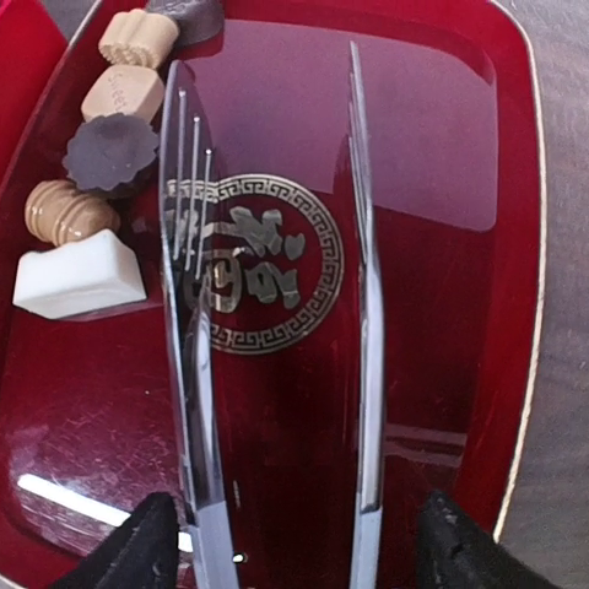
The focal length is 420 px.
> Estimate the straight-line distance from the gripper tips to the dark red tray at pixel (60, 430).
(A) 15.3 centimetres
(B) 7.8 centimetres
B
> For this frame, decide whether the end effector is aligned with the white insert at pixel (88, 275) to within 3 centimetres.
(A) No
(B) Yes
A
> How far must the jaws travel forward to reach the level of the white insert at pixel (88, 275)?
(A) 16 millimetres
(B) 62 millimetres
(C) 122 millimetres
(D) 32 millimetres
D
